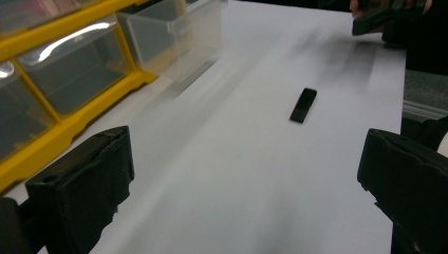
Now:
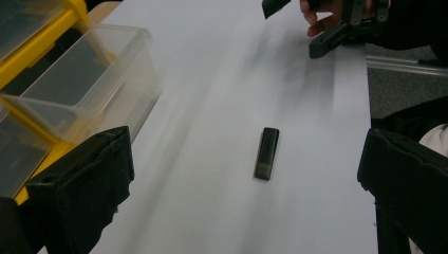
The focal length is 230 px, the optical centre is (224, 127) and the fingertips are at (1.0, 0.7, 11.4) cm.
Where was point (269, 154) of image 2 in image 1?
[306, 104]
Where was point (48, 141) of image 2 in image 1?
[129, 66]
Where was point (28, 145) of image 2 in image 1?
[110, 68]
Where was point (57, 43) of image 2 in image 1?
[151, 0]
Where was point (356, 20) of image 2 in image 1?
[397, 4]
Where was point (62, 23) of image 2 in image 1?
out of view
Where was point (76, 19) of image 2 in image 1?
out of view
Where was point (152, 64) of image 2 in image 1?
[221, 26]
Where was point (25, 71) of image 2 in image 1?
[132, 6]
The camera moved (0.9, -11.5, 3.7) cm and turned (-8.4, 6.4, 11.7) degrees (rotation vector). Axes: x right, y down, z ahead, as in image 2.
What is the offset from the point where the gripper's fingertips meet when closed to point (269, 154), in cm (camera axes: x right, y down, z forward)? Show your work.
Same point in image 1: (306, 104)
Lens distortion: small
Without the rotation = (306, 104) rotated by (8.4, -6.4, -11.7) degrees = (270, 57)
Parallax in y = 57 - 154 = -97 px
Pixels from centre = 57 - 127 = -70 px
Depth = (focal length * move down - pixels from centre * move ahead) / parallax = (230 * (-11.5) - (-70) * 3.7) / (-97) = (-2645 - (-259)) / (-97) = -2386 / (-97) = 24.6 cm
Right of the camera = (x - centre x) * depth / focal length = (269 - 224) * 24.6 / 230 = 4.8 cm
Down from the camera = (y - centre y) * depth / focal length = (154 - 127) * 24.6 / 230 = 2.9 cm
From the fingertips = (right, down, depth) - fingertips = (4.8, 2.9, 24.6) - (1.0, 0.7, 11.4) = (3.8, 2.2, 13.2) cm
Between the fingers? no
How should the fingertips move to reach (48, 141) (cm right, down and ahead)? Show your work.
Same point in image 1: (129, 66)
Lens distortion: small
Without the rotation = (129, 66) rotated by (8.4, -6.4, -11.7) degrees = (77, 50)
Parallax in y = 50 - 141 = -91 px
Pixels from centre = 50 - 127 = -77 px
Depth = (focal length * move down - pixels from centre * move ahead) / parallax = (230 * (-11.5) - (-77) * 3.7) / (-91) = (-2645 - (-284.9)) / (-91) = -2360.1 / (-91) = 25.9 cm
Right of the camera: about -20.0 cm
Down from the camera: about 1.6 cm
From the fingertips = (right, down, depth) - fingertips = (-20.0, 1.6, 25.9) - (1.0, 0.7, 11.4) = (-21.0, 0.9, 14.5) cm
Between the fingers? no
